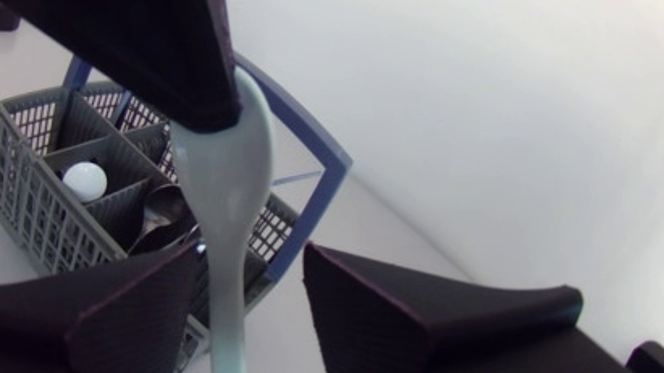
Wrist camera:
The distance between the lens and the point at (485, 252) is 71.7 cm.
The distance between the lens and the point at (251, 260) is 23.3 cm.
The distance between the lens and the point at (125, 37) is 5.2 cm.
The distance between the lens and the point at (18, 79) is 34.8 cm.
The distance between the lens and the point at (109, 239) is 16.9 cm.
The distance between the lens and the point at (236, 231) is 8.7 cm.
